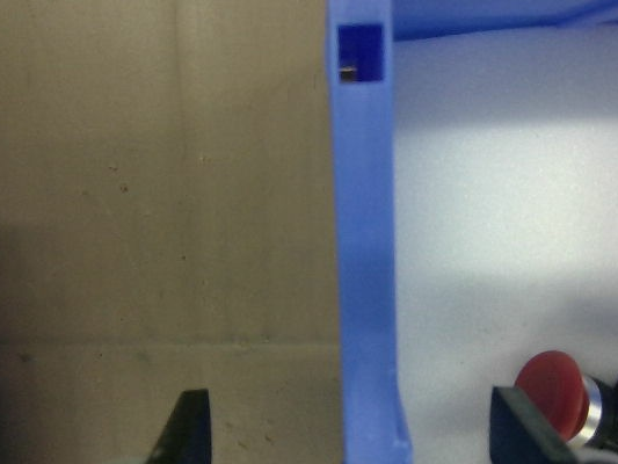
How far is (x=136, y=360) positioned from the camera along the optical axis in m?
0.261

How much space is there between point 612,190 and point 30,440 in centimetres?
29.6

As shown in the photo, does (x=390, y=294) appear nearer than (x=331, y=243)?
Yes

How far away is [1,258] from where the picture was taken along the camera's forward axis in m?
0.251

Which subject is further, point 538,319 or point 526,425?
point 538,319

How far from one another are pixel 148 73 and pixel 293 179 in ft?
0.253

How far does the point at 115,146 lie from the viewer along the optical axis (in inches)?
9.32

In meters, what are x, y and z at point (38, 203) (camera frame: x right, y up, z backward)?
(-0.123, 0.013, -0.244)

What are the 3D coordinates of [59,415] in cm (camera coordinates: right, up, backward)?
(-12.4, -9.1, -27.0)

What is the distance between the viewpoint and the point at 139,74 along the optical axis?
0.229 m

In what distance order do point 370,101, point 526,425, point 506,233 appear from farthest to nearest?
point 506,233 > point 526,425 > point 370,101

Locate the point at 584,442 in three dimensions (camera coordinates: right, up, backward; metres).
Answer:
(0.099, -0.075, -0.194)

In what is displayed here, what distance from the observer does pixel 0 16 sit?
226mm

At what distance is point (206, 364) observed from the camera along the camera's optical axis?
260 mm

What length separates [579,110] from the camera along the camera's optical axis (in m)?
0.211

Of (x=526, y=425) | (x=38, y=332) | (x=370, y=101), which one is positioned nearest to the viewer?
(x=370, y=101)

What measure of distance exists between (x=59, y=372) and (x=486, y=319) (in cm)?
20.3

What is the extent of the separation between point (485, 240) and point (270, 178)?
0.095 meters

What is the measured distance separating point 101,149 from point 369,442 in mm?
180

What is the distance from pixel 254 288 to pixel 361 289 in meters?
0.146

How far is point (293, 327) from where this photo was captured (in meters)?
0.253

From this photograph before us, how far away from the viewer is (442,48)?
8.23 inches

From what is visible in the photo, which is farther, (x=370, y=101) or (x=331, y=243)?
(x=331, y=243)
